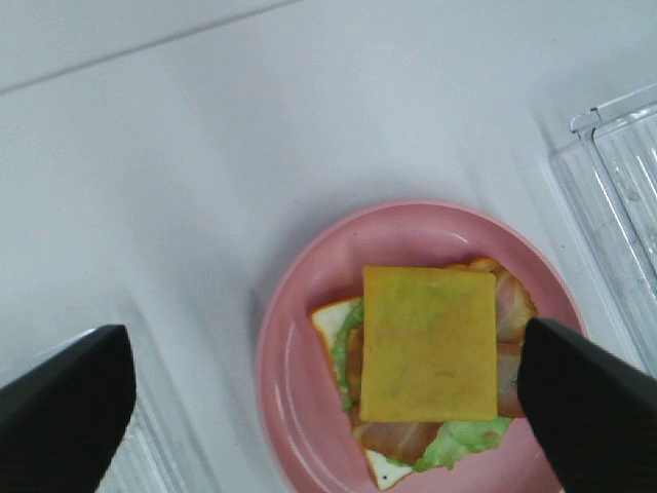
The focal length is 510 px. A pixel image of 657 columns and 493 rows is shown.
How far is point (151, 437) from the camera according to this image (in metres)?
0.30

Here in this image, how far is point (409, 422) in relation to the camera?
0.962 feet

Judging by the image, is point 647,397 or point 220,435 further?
point 220,435

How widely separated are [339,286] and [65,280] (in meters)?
0.16

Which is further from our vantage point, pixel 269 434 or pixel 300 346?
pixel 300 346

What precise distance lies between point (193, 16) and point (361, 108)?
0.12 metres

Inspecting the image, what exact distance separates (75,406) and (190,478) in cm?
23.6

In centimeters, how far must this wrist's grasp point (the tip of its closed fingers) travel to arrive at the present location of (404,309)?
18.3

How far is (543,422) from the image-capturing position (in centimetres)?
11.1

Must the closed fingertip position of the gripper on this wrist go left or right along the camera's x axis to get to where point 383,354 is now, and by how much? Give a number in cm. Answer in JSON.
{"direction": "right", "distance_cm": 3.3}

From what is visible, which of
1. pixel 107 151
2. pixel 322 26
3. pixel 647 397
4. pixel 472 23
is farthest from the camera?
pixel 472 23

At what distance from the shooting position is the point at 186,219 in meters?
0.32

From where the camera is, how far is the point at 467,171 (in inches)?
14.04

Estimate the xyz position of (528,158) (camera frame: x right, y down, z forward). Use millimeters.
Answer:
(145, -47, 366)

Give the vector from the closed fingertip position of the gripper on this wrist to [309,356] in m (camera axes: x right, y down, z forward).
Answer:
(-0.011, 0.051, 0.194)

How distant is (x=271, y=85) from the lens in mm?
338

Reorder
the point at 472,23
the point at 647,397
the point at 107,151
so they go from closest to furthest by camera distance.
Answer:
the point at 647,397, the point at 107,151, the point at 472,23

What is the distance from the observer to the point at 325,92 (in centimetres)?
34.4

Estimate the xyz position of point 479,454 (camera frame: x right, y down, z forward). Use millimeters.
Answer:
(97, 146, 324)

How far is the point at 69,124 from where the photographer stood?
0.31 m

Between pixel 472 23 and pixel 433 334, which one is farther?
pixel 472 23

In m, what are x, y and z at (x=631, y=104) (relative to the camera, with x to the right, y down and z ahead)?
(0.219, -0.086, 0.367)

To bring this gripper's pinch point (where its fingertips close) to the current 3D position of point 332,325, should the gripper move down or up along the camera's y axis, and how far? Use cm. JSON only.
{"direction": "down", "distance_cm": 2.8}

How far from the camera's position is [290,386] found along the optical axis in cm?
30.8

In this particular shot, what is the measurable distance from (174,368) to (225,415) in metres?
0.04

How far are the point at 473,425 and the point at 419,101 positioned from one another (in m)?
0.21

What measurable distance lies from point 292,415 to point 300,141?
173 millimetres
